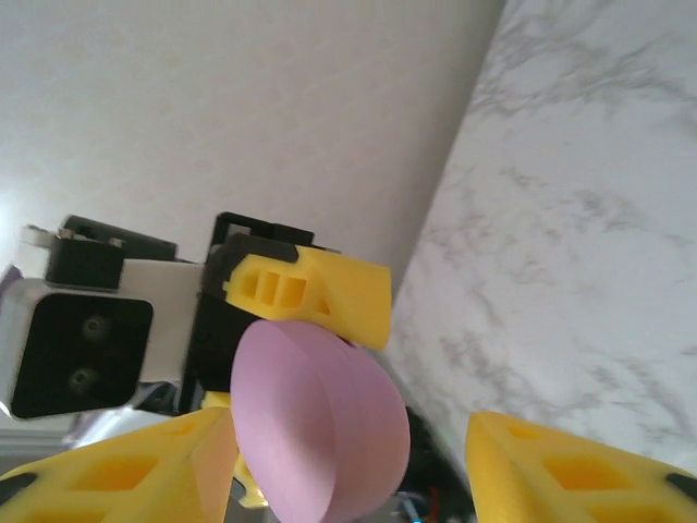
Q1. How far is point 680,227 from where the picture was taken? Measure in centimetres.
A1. 37.4

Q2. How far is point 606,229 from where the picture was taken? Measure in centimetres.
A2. 43.8

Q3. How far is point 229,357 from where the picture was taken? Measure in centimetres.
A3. 17.5

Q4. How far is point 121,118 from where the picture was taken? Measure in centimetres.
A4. 60.5

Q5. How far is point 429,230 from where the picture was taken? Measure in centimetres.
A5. 74.3

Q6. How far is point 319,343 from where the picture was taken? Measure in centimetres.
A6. 10.5

